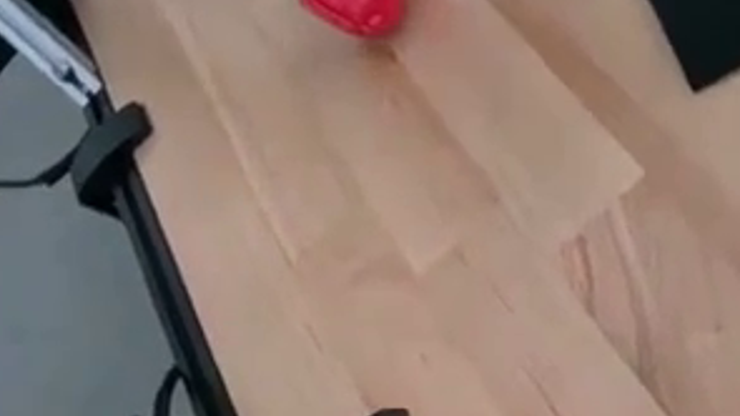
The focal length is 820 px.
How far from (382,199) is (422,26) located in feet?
0.270

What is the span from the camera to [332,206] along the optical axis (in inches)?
14.41

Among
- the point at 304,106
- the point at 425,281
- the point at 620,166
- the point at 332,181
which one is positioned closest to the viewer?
the point at 620,166

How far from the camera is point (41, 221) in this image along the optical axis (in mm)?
2322

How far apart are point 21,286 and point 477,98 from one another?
7.073 feet

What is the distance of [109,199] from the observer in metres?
0.482

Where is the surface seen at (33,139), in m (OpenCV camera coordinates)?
(-0.230, -0.045, 0.629)

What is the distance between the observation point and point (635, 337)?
25.3 cm

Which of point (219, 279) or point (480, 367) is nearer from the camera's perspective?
point (480, 367)

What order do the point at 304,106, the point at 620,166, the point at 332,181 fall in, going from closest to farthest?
the point at 620,166 → the point at 332,181 → the point at 304,106

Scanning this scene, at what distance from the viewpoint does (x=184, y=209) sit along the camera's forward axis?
0.432 metres

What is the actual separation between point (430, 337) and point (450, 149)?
7.9 centimetres

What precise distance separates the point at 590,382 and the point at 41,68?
40.7 centimetres

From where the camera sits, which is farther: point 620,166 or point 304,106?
point 304,106

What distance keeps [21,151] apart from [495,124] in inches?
17.29

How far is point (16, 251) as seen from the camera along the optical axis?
234.8 centimetres

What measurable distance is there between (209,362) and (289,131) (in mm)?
113

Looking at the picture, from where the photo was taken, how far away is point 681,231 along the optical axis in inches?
10.11

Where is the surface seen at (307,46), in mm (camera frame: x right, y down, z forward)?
(-28, -77, 419)

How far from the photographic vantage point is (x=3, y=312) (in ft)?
7.454

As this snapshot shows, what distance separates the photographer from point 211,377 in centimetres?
37.4

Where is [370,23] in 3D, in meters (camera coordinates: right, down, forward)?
(0.002, -0.078, 0.365)

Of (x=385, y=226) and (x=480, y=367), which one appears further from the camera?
(x=385, y=226)
